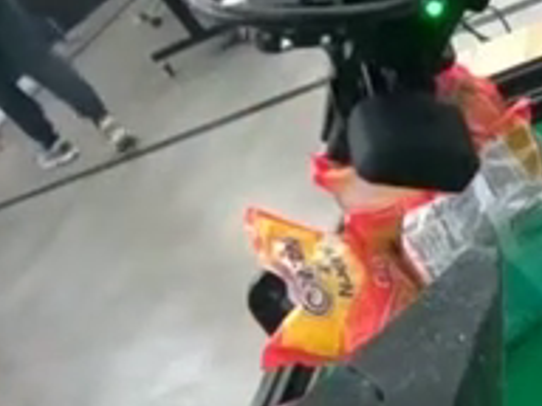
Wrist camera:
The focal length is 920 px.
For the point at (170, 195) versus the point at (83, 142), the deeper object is the point at (83, 142).
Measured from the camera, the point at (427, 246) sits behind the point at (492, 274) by 1.3 feet.
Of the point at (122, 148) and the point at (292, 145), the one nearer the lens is the point at (292, 145).
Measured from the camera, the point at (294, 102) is 11.5 feet away.
